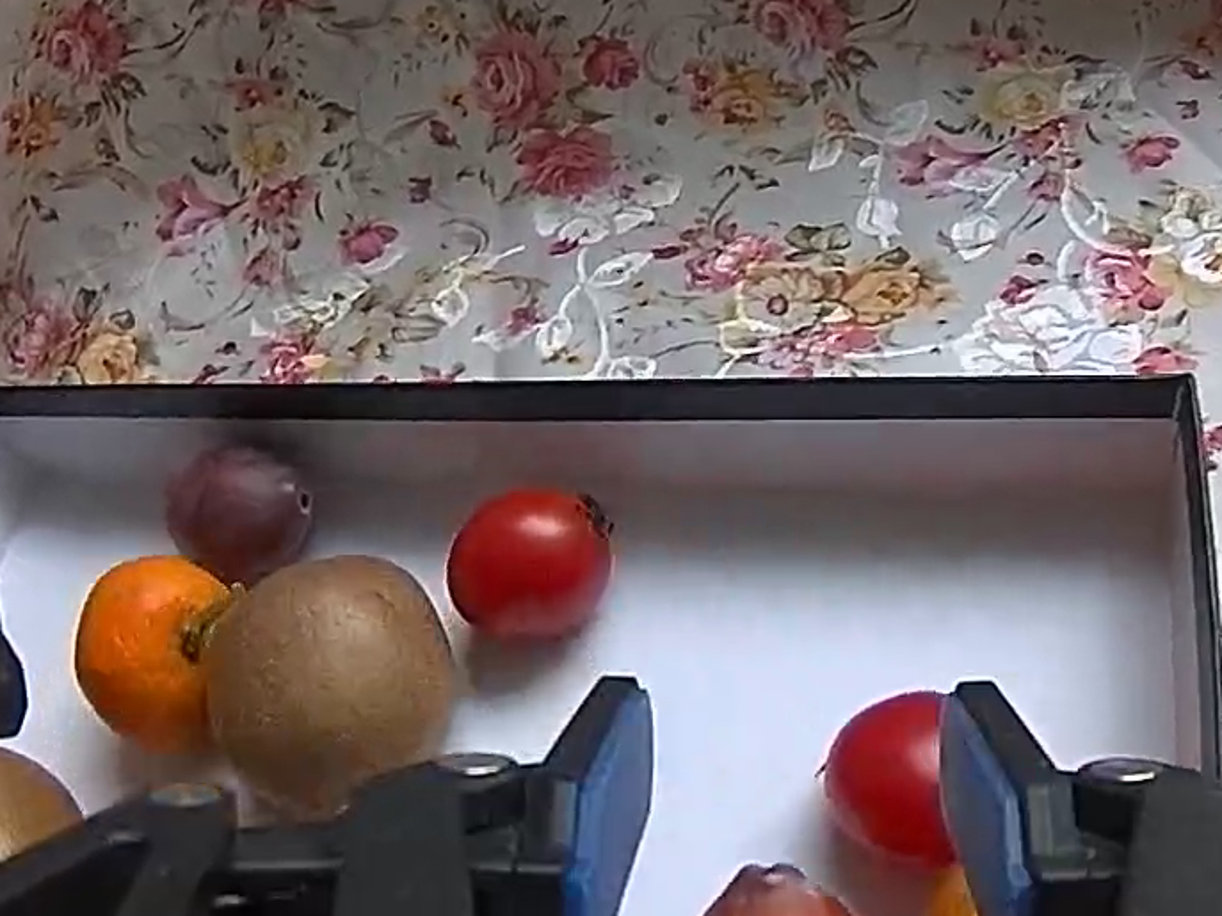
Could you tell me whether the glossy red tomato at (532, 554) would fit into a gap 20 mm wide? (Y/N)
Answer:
N
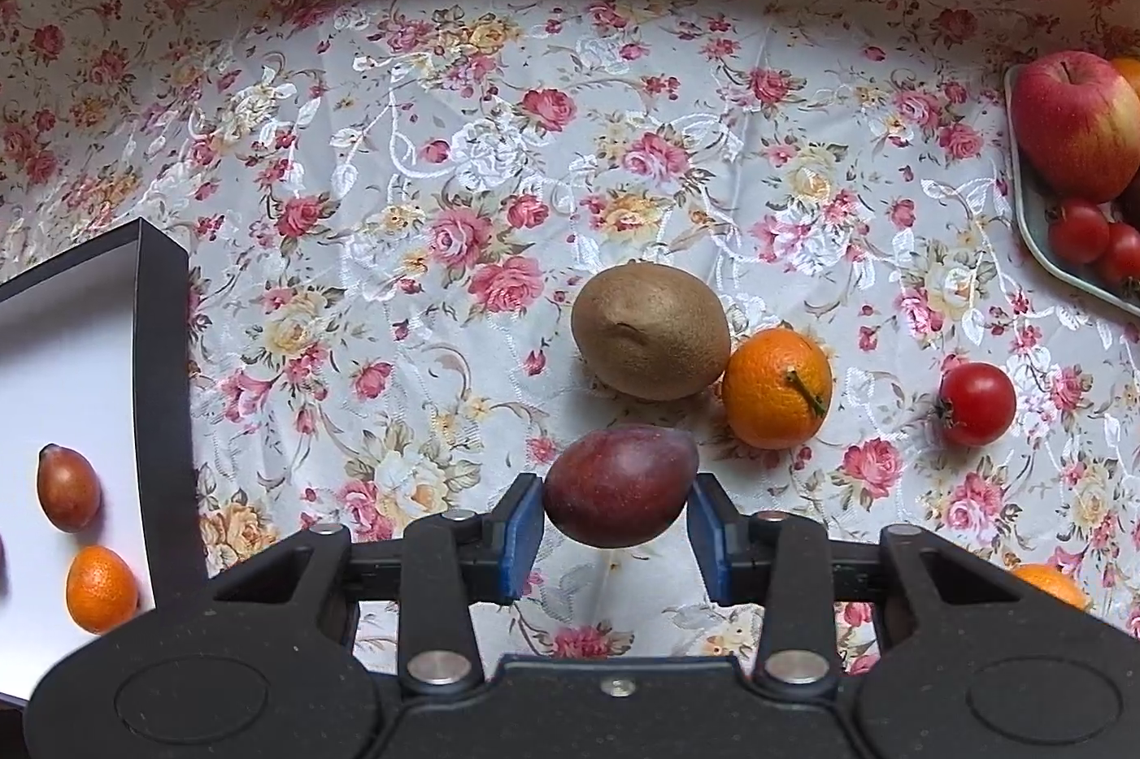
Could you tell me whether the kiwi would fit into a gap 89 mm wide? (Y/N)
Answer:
Y
